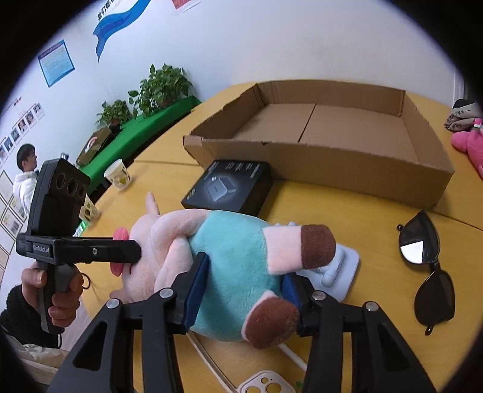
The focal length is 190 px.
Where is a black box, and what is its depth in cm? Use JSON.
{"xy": [232, 186], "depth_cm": 24.9}
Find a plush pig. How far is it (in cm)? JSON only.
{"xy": [250, 254], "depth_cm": 10.5}
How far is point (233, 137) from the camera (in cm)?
42.1
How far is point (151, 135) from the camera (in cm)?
101.2
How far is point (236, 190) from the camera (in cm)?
24.2
